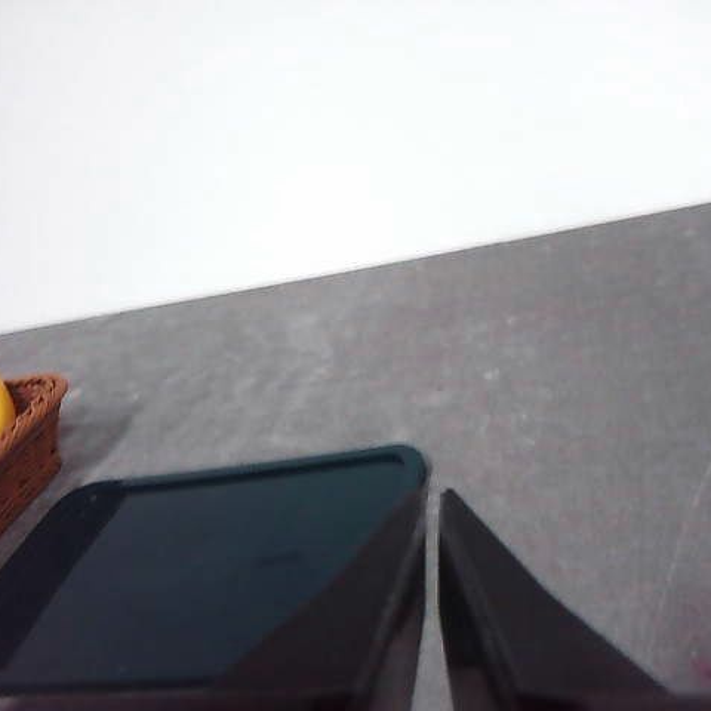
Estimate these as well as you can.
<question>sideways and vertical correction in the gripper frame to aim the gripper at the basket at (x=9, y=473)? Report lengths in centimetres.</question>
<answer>left 28.8 cm, down 17.1 cm</answer>
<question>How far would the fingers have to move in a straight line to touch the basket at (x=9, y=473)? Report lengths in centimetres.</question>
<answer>44.7 cm</answer>
